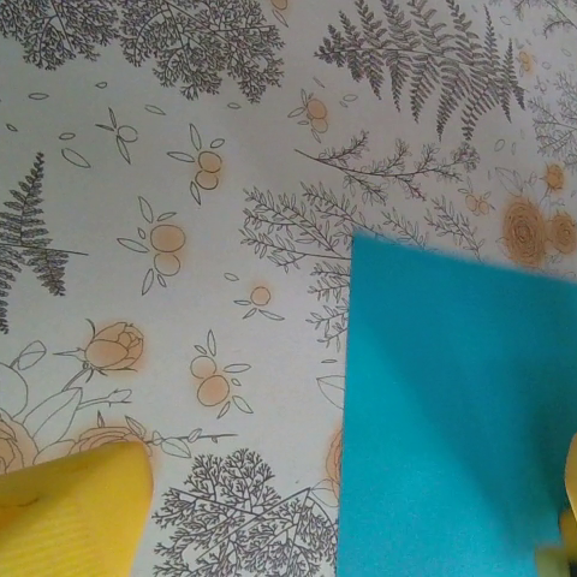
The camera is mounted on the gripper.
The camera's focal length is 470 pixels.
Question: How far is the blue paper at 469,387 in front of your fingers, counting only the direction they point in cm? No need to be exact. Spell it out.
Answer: Fourteen centimetres.

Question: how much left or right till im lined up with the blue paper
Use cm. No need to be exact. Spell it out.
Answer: Right by six centimetres.

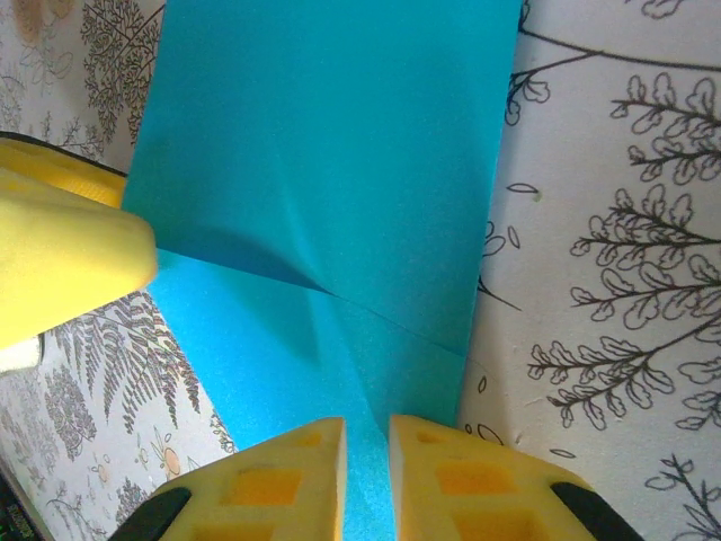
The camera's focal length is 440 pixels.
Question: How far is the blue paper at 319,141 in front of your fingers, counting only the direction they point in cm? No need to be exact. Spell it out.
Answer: Three centimetres.

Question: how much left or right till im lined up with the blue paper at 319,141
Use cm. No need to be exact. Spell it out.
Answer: Left by one centimetre.

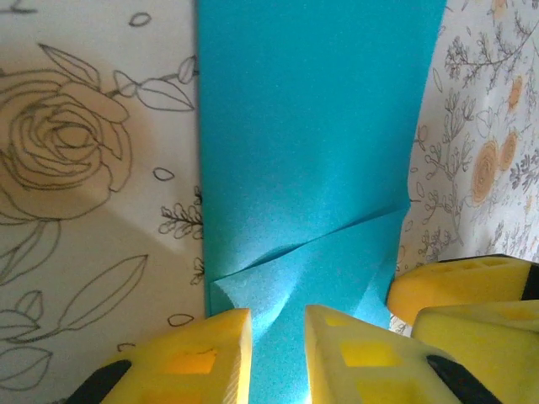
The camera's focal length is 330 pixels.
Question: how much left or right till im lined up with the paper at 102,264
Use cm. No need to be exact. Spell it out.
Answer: Left by four centimetres.

